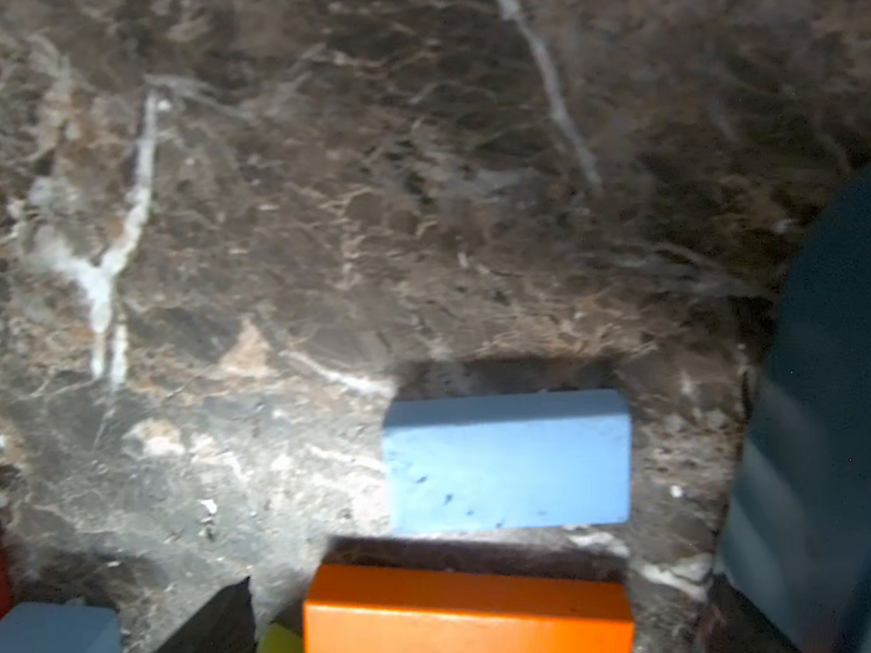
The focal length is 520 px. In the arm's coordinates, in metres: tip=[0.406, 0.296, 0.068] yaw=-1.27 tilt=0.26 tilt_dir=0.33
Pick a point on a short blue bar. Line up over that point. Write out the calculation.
Short blue bar: at (507, 462)
Going straight down, the gripper lands at: (478, 499)
Error right in the picture: about 0.007 m
Error up in the picture: about 0.009 m
Picture right, in the arm's axes = (cos(yaw), sin(yaw)) = (cos(-1.27), sin(-1.27)) = (0.296, -0.955)
Picture up, in the arm's axes = (-sin(yaw), cos(yaw)) = (0.955, 0.296)
Move = error right * picture right + error up * picture up = 0.007 * (0.296, -0.955) + 0.009 * (0.955, 0.296) = (0.011, -0.004) m
Goal = tip + move = (0.406, 0.296) + (0.011, -0.004) = (0.417, 0.292) m
Distance to move = sqrt(0.011^2 + (-0.004)^2) = 0.012 m
Lined up already (within 0.02 m)? 0.012 < 0.02, so yes
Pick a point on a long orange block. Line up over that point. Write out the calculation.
Long orange block: at (466, 637)
Going straight down, the gripper lands at: (478, 499)
Error right in the picture: about -0.003 m
Error up in the picture: about -0.040 m
Picture right, in the arm's axes = (cos(yaw), sin(yaw)) = (cos(-1.27), sin(-1.27)) = (0.296, -0.955)
Picture up, in the arm's axes = (-sin(yaw), cos(yaw)) = (0.955, 0.296)
Move = error right * picture right + error up * picture up = -0.003 * (0.296, -0.955) + (-0.040) * (0.955, 0.296) = (-0.039, -0.009) m
Goal = tip + move = (0.406, 0.296) + (-0.039, -0.009) = (0.367, 0.287) m
Distance to move = sqrt((-0.039)^2 + (-0.009)^2) = 0.040 m
Lined up already (within 0.02 m)? 0.040 >= 0.02, so no
